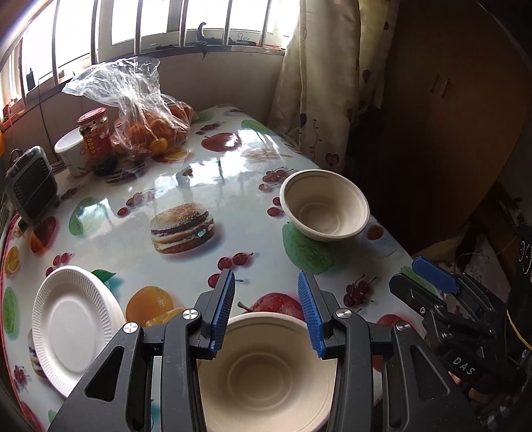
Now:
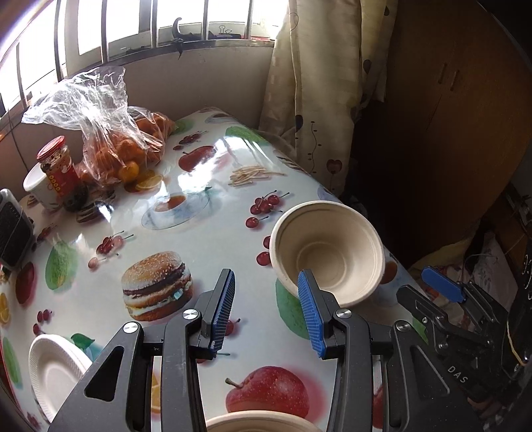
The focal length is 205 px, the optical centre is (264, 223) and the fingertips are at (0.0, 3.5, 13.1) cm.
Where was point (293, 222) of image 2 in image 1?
[296, 183]
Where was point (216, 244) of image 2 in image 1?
[234, 200]
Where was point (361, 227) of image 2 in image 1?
[351, 191]
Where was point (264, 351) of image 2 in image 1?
[272, 279]
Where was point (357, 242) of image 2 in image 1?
[348, 203]
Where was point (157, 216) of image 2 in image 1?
[184, 178]
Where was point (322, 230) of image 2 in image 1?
[320, 192]
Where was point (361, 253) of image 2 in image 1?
[351, 211]
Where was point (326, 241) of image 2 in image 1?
[323, 203]
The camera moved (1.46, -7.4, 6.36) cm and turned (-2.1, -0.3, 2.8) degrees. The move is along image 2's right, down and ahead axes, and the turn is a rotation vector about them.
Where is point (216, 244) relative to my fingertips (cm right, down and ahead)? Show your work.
In image 1: (234, 200)
Lens distortion: small
Corrected for the turn = (234, 200) rotated by (2.1, 0.3, -2.8) degrees = (234, 194)
Parallax in y = 194 - 244 = -50 px
Pixels from centre = 194 - 223 = -29 px
Depth = (focal length * move down - pixels from centre * move ahead) / parallax = (205 * (-7.4) - (-29) * 6.36) / (-50) = (-1517 - (-184.44)) / (-50) = -1332.56 / (-50) = 26.7 cm
Right of the camera = (x - centre x) * depth / focal length = (216 - 264) * 26.7 / 205 = -6.3 cm
Down from the camera = (y - centre y) * depth / focal length = (244 - 223) * 26.7 / 205 = 2.7 cm
Offset = (right, down, depth) - fingertips = (-6.3, 2.7, 26.7) - (0.0, 3.5, 13.1) = (-6.3, -0.8, 13.6) cm
Between the fingers? no
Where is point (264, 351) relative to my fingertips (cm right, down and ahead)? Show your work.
In image 1: (272, 279)
Lens distortion: too large to triangulate
Depth by eye ≈ 18.4 cm
Right of the camera ≈ 0.0 cm
Down from the camera ≈ 13.4 cm
Offset = (right, down, depth) - fingertips = (0.0, 13.4, 18.4) - (0.0, 3.5, 13.1) = (0.0, 9.9, 5.3) cm
Between the fingers? no
